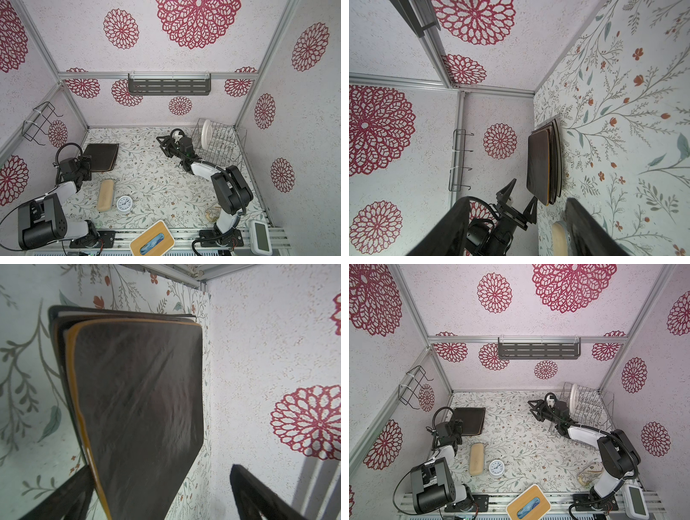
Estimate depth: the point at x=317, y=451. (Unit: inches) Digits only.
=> 17
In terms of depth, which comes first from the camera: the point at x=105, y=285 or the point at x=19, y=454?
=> point at x=19, y=454
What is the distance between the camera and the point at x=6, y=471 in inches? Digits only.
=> 4
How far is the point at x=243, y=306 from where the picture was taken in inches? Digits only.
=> 15
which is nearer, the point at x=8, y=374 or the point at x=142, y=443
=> point at x=8, y=374
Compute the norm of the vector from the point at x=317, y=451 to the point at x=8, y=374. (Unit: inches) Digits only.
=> 25
